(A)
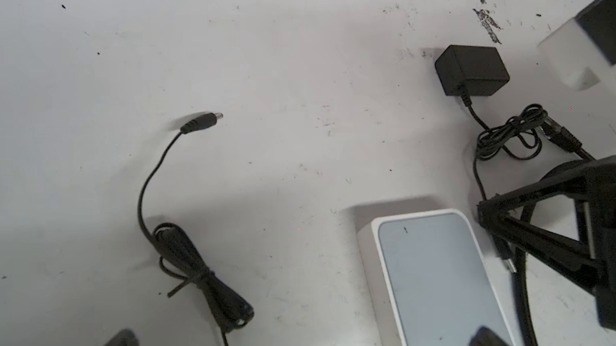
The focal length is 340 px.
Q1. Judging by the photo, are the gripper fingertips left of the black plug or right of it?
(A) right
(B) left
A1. A

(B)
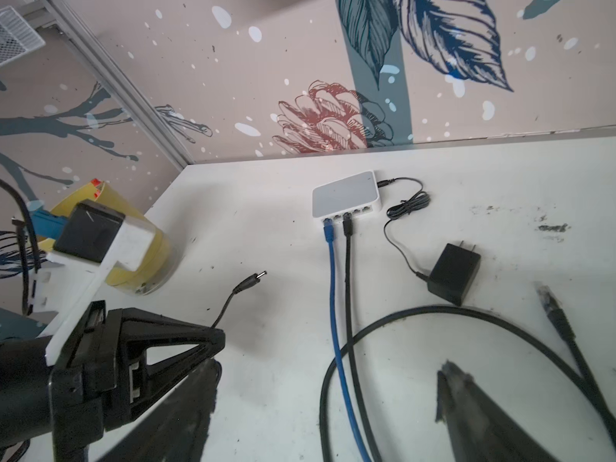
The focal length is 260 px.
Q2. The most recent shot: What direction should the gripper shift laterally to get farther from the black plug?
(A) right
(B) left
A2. B

